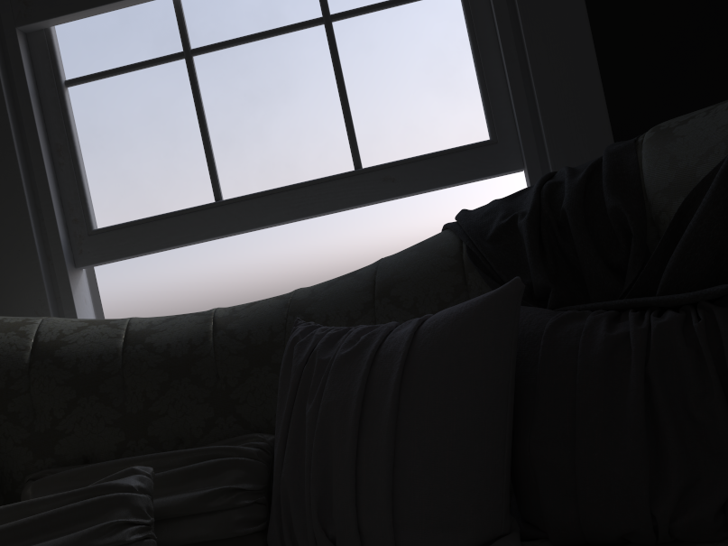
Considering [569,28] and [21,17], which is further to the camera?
[21,17]

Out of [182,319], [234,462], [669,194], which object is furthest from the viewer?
[182,319]

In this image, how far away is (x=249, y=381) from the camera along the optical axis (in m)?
1.71

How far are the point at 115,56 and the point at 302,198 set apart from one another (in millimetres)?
720

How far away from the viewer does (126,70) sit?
2.45 metres

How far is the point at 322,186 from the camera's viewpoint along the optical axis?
7.69 ft

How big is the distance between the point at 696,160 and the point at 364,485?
0.81 meters

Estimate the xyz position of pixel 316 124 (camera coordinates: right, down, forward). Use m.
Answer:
(-0.14, -0.44, 2.38)

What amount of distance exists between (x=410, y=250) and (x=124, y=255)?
1016mm

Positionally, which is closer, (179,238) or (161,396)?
(161,396)

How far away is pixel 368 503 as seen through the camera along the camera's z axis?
1261 mm

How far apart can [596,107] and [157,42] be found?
4.26 ft

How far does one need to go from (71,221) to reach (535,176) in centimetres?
137

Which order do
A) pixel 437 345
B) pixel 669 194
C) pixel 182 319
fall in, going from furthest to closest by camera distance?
pixel 182 319 → pixel 669 194 → pixel 437 345

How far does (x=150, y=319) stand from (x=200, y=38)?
37.5 inches

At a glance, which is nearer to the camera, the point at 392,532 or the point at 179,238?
the point at 392,532

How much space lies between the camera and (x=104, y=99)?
8.09 feet

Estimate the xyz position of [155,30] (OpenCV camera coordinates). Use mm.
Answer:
(-619, -721, 2447)

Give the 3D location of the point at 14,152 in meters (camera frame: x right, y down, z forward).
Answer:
(-1.01, -0.35, 2.38)

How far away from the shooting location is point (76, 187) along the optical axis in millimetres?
2445

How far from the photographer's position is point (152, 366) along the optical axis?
1.77 metres

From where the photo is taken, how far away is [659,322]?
124cm

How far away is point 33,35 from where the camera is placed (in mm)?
2468
